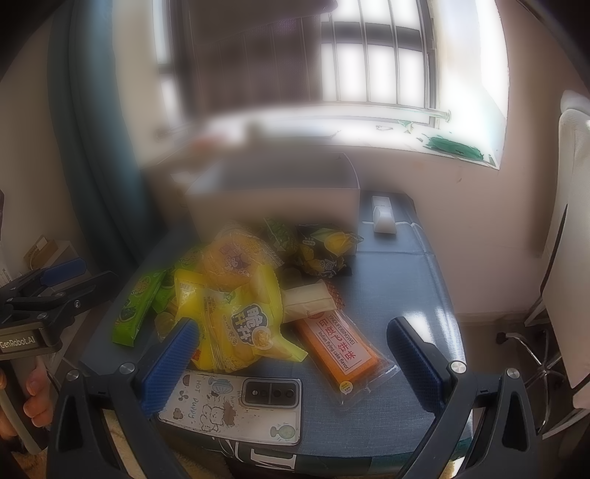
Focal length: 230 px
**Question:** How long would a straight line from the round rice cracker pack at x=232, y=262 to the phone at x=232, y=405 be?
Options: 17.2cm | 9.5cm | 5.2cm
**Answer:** 17.2cm

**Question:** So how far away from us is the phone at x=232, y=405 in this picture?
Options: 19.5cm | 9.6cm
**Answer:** 19.5cm

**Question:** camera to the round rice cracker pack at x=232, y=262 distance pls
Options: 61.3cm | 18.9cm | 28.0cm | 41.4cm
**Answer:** 28.0cm

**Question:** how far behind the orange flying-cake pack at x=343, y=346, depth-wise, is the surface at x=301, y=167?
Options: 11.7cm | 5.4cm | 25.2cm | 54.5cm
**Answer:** 25.2cm

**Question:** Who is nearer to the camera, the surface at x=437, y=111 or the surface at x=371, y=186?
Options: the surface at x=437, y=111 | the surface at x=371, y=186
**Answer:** the surface at x=371, y=186

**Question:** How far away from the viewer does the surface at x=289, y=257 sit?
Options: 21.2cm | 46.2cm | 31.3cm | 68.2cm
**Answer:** 31.3cm

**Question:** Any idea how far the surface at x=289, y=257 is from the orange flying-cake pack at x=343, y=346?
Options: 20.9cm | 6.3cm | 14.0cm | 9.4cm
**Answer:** 14.0cm

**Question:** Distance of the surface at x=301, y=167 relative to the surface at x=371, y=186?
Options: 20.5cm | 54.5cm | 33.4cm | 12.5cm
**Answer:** 20.5cm

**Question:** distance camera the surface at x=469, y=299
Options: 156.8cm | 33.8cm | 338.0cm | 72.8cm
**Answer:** 72.8cm

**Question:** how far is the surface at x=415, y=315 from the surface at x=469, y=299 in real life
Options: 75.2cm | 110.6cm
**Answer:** 75.2cm

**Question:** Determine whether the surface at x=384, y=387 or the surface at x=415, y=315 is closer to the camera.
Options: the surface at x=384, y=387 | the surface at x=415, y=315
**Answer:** the surface at x=384, y=387

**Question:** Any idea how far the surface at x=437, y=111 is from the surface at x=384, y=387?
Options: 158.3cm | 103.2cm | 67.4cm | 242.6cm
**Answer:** 103.2cm

